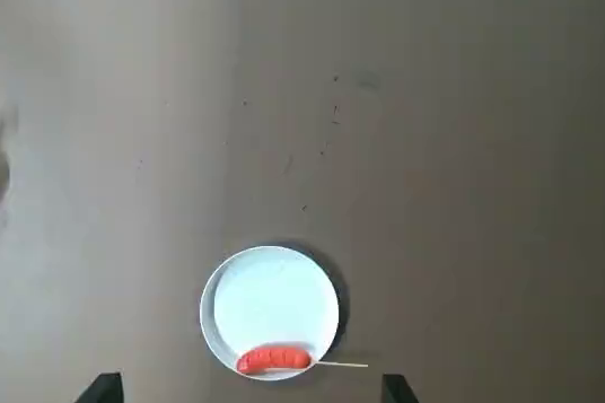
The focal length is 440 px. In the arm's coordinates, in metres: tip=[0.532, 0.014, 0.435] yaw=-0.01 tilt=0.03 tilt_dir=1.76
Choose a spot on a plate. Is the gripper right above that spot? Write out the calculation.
Plate: pixel (269, 296)
Where the gripper would land: (275, 237)
Offset right in the picture ≈ -0.009 m
Offset up in the picture ≈ -0.079 m
Picture right, in the arm's axes = (cos(yaw), sin(yaw)) = (cos(-0.01), sin(-0.01)) = (1.000, -0.010)
Picture up, in the arm's axes = (-sin(yaw), cos(yaw)) = (0.010, 1.000)
Move = offset right × picture right + offset up × picture up = -0.009 × (1.000, -0.010) + (-0.079) × (0.010, 1.000) = (-0.010, -0.079) m
Goal = tip + move = (0.532, 0.014) + (-0.010, -0.079) = (0.522, -0.065) m
Distance to move = √((-0.010)² + (-0.079)²) = 0.080 m
Lined up (within 0.02 m)? 0.080 ≥ 0.02, so no
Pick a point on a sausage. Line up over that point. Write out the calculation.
Sausage: pixel (263, 358)
Where the gripper would land: (275, 237)
Offset right in the picture ≈ -0.017 m
Offset up in the picture ≈ -0.157 m
Picture right, in the arm's axes = (cos(yaw), sin(yaw)) = (cos(-0.01), sin(-0.01)) = (1.000, -0.010)
Picture up, in the arm's axes = (-sin(yaw), cos(yaw)) = (0.010, 1.000)
Move = offset right × picture right + offset up × picture up = -0.017 × (1.000, -0.010) + (-0.157) × (0.010, 1.000) = (-0.019, -0.157) m
Goal = tip + move = (0.532, 0.014) + (-0.019, -0.157) = (0.513, -0.143) m
Distance to move = √((-0.019)² + (-0.157)²) = 0.158 m
Lined up already (within 0.02 m)? 0.158 ≥ 0.02, so no
